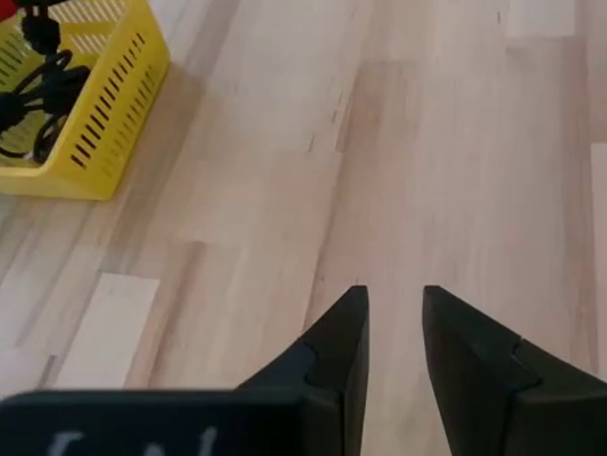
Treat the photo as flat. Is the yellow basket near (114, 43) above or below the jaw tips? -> above
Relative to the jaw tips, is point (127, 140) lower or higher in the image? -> higher
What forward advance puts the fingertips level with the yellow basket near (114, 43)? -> 187 mm
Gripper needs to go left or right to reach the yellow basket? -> left
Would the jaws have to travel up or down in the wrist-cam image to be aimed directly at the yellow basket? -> up
